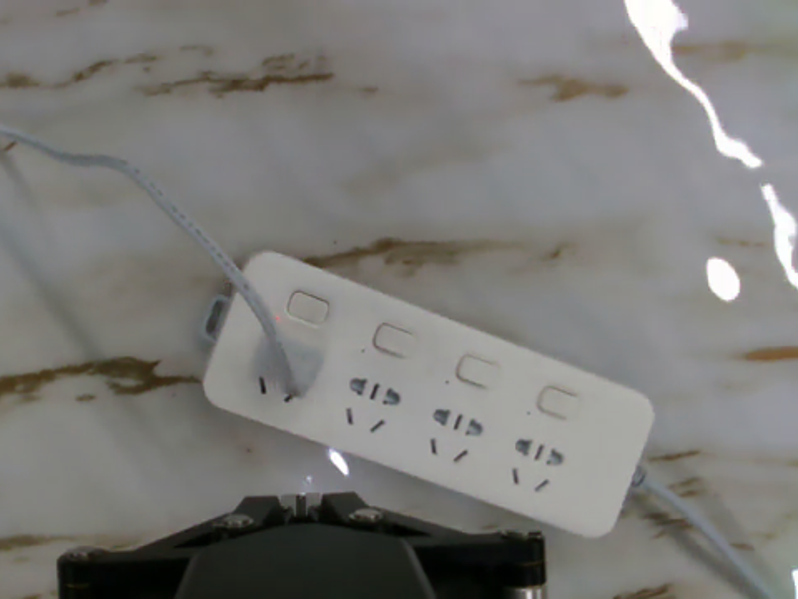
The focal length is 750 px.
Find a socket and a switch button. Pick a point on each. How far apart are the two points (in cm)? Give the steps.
Socket: pixel (438, 391), depth ≈ 34.1 cm
Switch button: pixel (306, 308), depth ≈ 33.1 cm
Difference in the image plane ≈ 7.1 cm
Depth difference = 34.1 − 33.1 = 1.0 cm
Straight-line distance = √(difference in the image plane² + depth difference²) = √(7.1² + 1.0²) = 7.2 cm
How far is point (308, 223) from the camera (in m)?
0.36
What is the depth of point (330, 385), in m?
0.33
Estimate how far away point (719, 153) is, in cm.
38.8
